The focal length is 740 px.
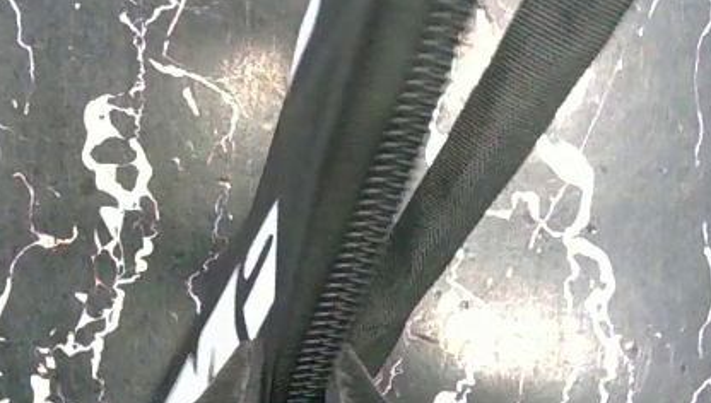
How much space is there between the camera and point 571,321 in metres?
0.295

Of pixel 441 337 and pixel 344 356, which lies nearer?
pixel 344 356

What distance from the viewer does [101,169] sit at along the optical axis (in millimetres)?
278

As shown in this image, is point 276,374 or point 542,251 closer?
point 276,374

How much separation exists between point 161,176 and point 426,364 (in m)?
0.127

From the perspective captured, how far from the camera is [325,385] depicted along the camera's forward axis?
11.7cm

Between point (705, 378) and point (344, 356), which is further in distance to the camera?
point (705, 378)

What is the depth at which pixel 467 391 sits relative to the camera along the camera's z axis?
293 millimetres

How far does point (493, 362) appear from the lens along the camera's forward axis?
293 millimetres

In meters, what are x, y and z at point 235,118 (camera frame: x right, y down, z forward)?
(-0.046, -0.031, 0.281)

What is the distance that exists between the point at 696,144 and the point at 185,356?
0.703 ft

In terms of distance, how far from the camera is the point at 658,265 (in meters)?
0.297

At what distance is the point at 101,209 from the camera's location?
0.279 metres

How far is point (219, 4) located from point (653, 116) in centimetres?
17.0

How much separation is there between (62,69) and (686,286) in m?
0.255

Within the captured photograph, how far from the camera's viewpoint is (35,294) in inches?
10.94

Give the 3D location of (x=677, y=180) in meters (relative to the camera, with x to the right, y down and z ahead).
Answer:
(0.124, -0.008, 0.296)

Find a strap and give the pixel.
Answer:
[568,36]
